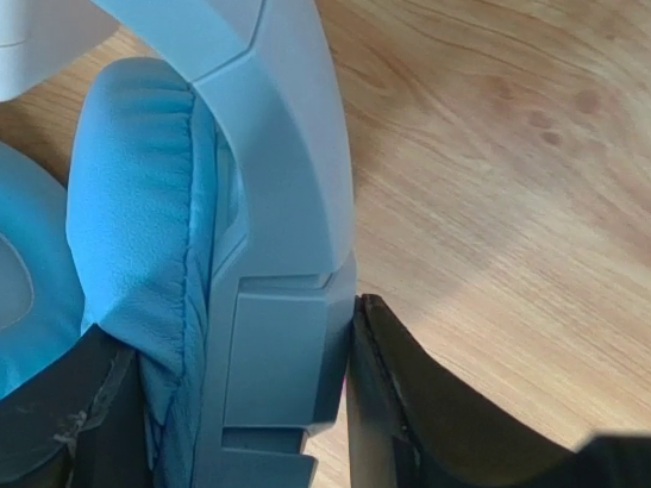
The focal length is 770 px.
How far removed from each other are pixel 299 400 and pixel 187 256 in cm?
2.8

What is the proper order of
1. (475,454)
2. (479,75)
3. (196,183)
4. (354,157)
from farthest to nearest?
1. (354,157)
2. (479,75)
3. (196,183)
4. (475,454)

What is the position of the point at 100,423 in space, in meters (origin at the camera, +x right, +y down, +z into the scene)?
(-0.024, 0.019, 0.082)

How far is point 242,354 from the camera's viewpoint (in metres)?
0.111

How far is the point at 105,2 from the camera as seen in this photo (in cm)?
7.7

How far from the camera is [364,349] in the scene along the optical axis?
11.0 cm

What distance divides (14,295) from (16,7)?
8.0 centimetres

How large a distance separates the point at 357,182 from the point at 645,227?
69mm

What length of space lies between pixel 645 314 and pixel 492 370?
0.144 ft

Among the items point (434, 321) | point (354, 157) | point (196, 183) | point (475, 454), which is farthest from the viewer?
point (434, 321)

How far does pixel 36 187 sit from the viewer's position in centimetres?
20.4

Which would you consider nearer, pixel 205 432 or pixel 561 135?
pixel 205 432

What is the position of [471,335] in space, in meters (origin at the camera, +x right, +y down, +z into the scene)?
(0.040, 0.025, 0.216)

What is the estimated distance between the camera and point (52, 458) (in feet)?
0.219

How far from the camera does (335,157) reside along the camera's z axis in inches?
4.07

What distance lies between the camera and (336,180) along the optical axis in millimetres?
104

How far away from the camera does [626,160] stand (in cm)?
17.7

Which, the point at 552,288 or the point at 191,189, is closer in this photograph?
the point at 191,189

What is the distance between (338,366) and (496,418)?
0.037m

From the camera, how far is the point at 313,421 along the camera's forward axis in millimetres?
119

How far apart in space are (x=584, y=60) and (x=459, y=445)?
0.387ft

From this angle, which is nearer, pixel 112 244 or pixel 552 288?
pixel 112 244

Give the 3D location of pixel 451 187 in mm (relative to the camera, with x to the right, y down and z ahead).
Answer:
(31, -14, 193)
